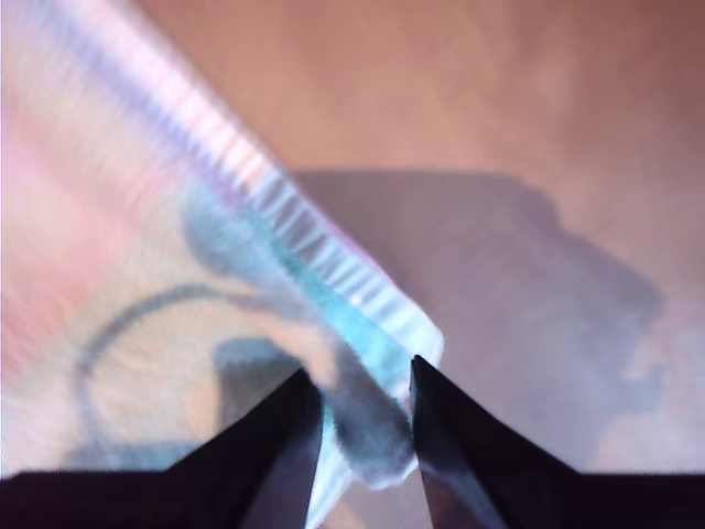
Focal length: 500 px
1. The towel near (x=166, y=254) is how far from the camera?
Roughly 14.5 cm
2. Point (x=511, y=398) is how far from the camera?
Roughly 18.1 cm
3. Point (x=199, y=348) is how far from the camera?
Roughly 15.2 cm
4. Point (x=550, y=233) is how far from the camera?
Roughly 17.2 cm
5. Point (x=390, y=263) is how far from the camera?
Roughly 16.2 cm
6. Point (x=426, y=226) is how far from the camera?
Roughly 16.2 cm
